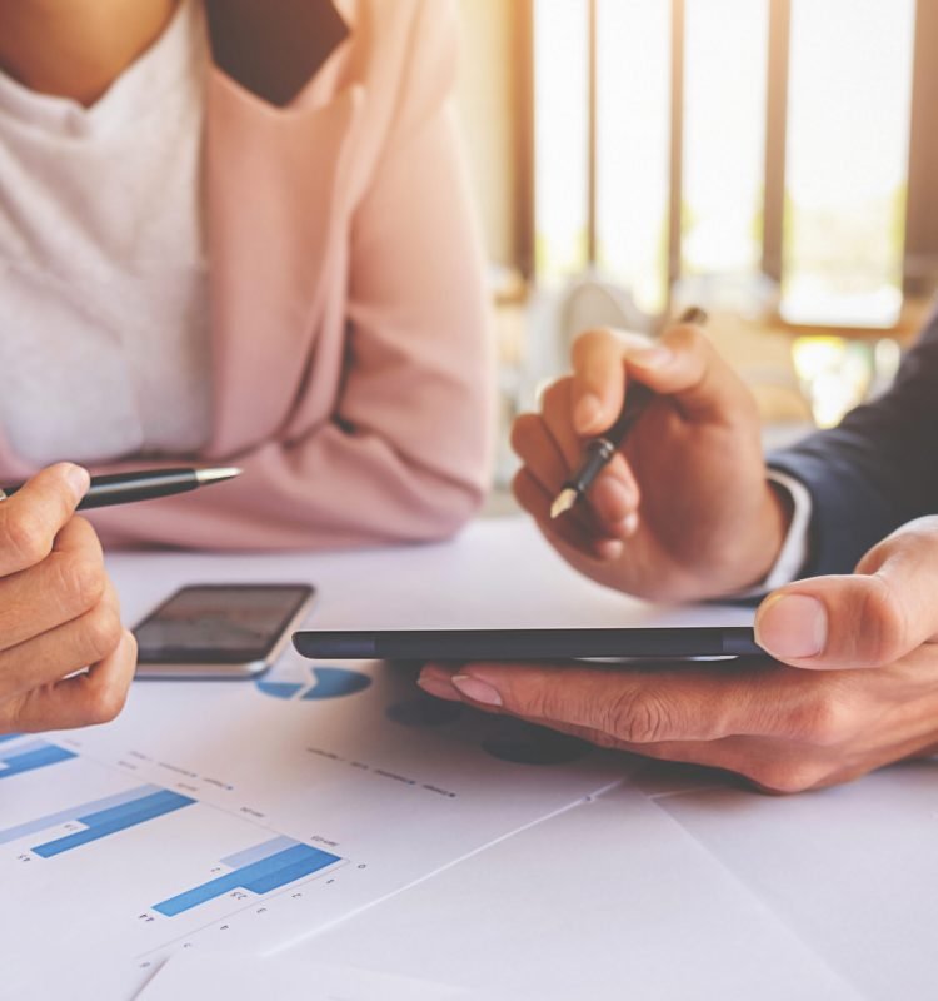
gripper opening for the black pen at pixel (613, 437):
1.1 cm
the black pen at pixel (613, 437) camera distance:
83.7 cm
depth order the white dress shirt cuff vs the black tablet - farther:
The white dress shirt cuff
